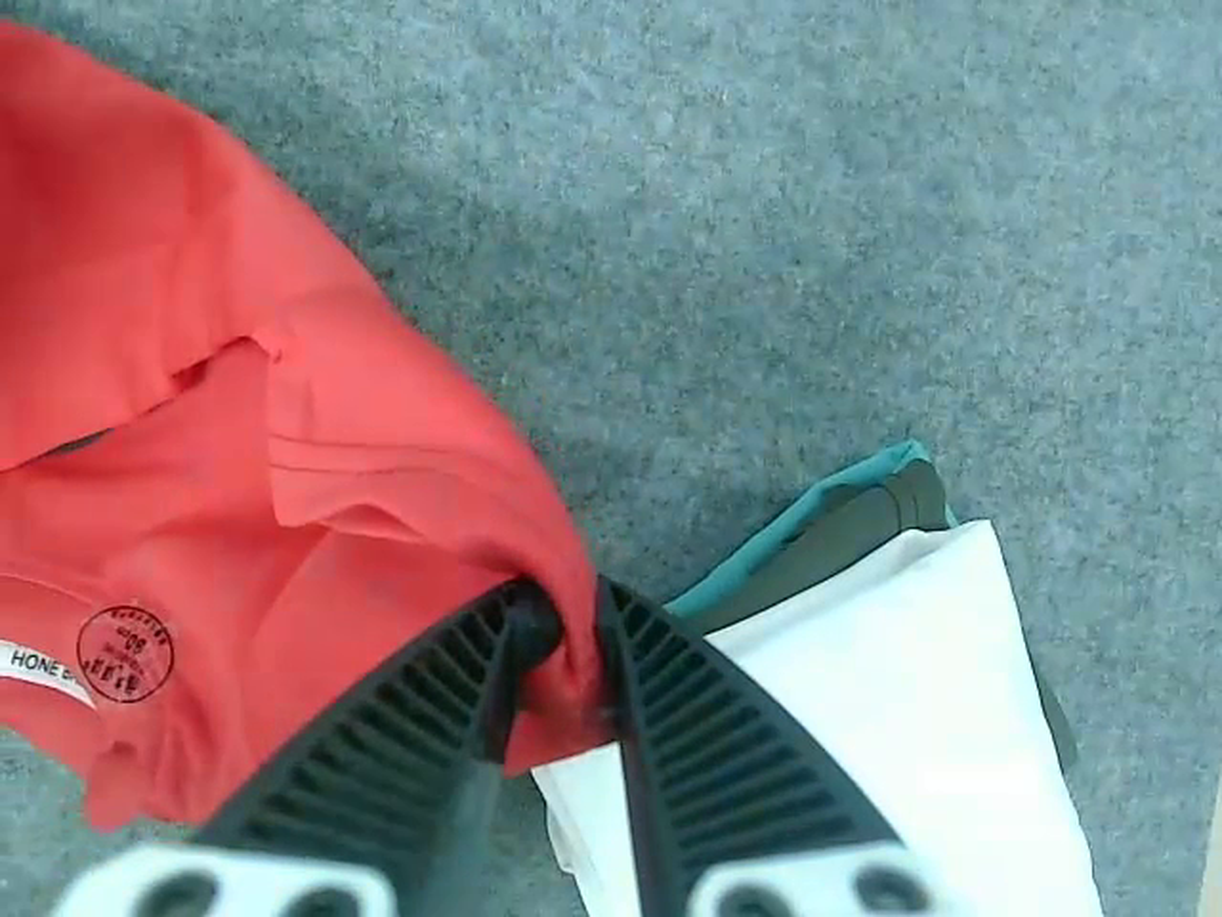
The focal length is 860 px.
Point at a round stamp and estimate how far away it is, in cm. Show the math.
Location: (126, 656)
Edges: (125, 606), (125, 703)
Span in pixels = 703 − 606 = 97 px
True span ≈ 2.3 cm
Distance from the camera = focal length × true span ÷ span in pixels = 860 × 2.3 ÷ 97 = 20.4 cm
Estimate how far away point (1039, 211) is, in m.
0.352
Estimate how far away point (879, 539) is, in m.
0.293
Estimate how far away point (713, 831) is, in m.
0.086
